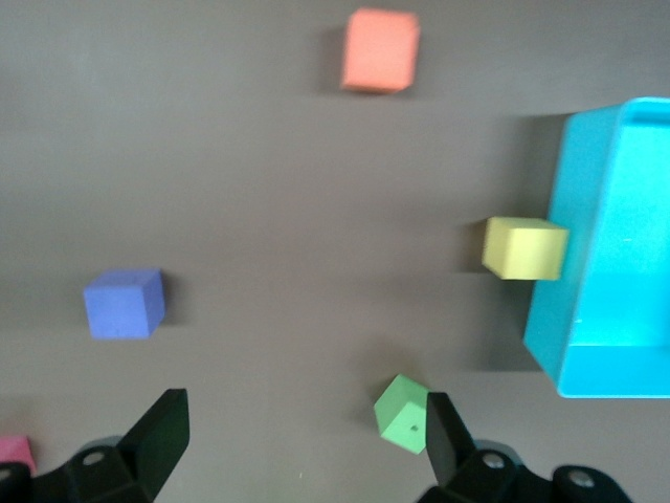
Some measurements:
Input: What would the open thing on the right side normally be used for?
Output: It looks like a bin, which is normally used for holding or storing things.
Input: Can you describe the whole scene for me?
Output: Several colorful blocks, including orange, yellow, blue, green and pink ones, are spread over a plain grey surface. A bright cyan bin sits at the right edge, partly out of view. Two black gripper fingers reach in from the bottom.
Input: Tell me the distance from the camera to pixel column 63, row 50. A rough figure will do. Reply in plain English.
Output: The photo places pixel column 63, row 50 at a depth of 41 centimetres.
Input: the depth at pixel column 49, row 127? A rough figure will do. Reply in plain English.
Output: In this image, the depth of pixel column 49, row 127 is roughly 43 centimetres.
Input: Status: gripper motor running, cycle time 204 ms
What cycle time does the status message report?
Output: The reported cycle time is 204 ms.
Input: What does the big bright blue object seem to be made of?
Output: It seems to be made of plastic.
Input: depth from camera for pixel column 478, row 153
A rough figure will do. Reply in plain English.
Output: Pixel column 478, row 153 lies at roughly 47 centimetres from the camera.
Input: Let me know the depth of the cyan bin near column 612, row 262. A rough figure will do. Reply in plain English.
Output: Seen from the camera, the cyan bin near column 612, row 262 lies at a depth of 52 centimetres.
